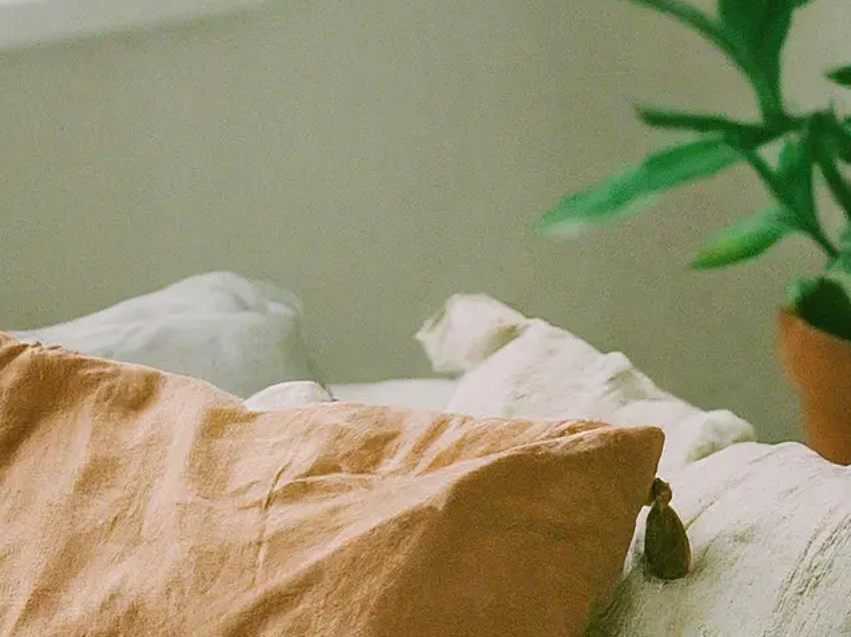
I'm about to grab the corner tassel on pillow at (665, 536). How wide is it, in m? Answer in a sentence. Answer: Edge to edge, the corner tassel on pillow at (665, 536) spans 0.027 m.
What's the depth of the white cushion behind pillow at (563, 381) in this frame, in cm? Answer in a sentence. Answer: From where the picture was taken, the white cushion behind pillow at (563, 381) is about 200.4 cm away.
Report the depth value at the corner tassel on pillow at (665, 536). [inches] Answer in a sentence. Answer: The depth of the corner tassel on pillow at (665, 536) is 70.4 in.
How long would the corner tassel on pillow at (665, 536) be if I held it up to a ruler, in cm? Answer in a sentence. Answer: From one end to the other, the corner tassel on pillow at (665, 536) is roughly 6.0 cm.
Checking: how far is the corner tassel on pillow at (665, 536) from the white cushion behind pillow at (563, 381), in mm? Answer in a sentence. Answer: A string stretched from the corner tassel on pillow at (665, 536) to the white cushion behind pillow at (563, 381) would measure 247 mm.
